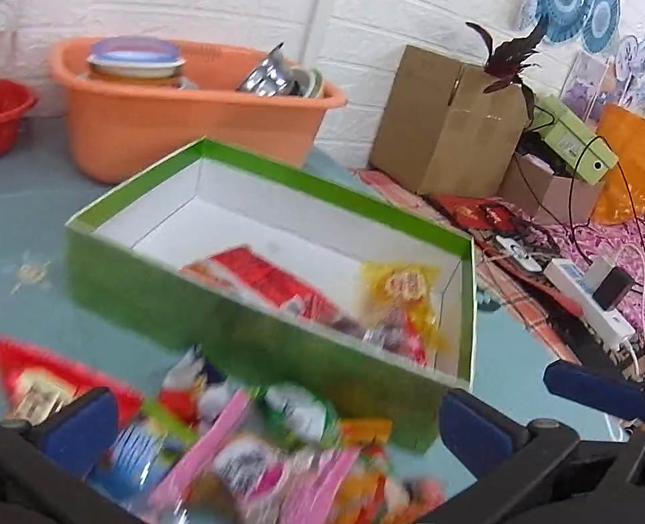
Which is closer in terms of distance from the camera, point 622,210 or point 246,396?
point 246,396

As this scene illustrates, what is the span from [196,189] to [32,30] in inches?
12.98

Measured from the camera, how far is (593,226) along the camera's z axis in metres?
1.10

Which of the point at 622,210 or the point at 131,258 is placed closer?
the point at 131,258

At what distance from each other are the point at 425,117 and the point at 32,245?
2.206 ft

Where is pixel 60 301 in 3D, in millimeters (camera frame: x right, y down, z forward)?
(-187, 28, 321)

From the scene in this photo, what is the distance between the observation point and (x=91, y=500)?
0.06 meters

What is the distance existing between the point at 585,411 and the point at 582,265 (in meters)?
0.56

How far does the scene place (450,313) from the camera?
1.331 ft

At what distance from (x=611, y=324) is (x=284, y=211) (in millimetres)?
542

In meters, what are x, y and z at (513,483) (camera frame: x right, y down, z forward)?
(0.032, 0.036, 0.071)

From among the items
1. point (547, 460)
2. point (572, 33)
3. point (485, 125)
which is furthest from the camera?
point (572, 33)

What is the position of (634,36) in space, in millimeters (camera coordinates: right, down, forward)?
(1000, -712, 1222)

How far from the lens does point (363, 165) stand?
3.155 feet

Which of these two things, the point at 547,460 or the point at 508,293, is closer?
the point at 547,460

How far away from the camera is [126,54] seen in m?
0.46

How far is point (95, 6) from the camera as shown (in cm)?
53.5

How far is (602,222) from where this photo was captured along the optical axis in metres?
1.15

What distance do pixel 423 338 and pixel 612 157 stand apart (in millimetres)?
834

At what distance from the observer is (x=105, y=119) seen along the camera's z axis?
16.29 inches

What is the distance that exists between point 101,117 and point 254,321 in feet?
0.89

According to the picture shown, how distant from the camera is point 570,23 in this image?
103.3cm

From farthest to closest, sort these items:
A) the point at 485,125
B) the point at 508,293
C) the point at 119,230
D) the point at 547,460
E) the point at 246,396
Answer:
1. the point at 485,125
2. the point at 508,293
3. the point at 119,230
4. the point at 246,396
5. the point at 547,460
